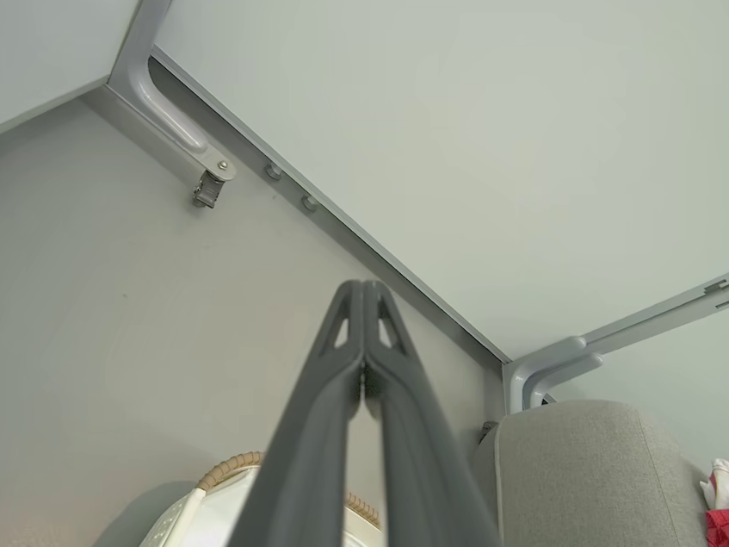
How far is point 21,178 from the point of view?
1.606 ft

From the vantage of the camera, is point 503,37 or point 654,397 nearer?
point 503,37

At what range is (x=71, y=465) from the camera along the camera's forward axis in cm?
39.8

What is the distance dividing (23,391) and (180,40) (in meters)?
0.534

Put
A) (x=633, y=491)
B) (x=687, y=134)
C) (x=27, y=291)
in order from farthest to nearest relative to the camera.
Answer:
(x=687, y=134) > (x=633, y=491) > (x=27, y=291)

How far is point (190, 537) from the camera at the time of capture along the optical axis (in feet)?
1.197

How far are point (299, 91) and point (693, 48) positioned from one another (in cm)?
52.6

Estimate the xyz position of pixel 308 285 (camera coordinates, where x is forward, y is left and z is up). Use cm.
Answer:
(74.0, 9.6, -2.0)

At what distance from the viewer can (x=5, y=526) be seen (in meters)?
0.345

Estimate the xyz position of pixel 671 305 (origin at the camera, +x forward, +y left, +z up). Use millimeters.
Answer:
(784, -570, -59)

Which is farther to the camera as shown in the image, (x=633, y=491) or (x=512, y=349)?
(x=512, y=349)

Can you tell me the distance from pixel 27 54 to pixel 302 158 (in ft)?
1.342

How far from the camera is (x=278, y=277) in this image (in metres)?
0.699

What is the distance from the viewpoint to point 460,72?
589mm

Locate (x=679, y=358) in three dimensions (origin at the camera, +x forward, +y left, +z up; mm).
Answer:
(861, -643, -174)

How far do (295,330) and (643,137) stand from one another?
1.919 ft

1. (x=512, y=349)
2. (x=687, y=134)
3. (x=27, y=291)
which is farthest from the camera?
(x=512, y=349)

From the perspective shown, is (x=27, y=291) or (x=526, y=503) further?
(x=526, y=503)

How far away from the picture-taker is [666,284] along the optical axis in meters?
0.753

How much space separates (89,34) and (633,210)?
783 mm

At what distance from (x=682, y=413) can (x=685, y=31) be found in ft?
2.739

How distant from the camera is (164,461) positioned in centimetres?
45.7

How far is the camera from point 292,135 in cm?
69.9
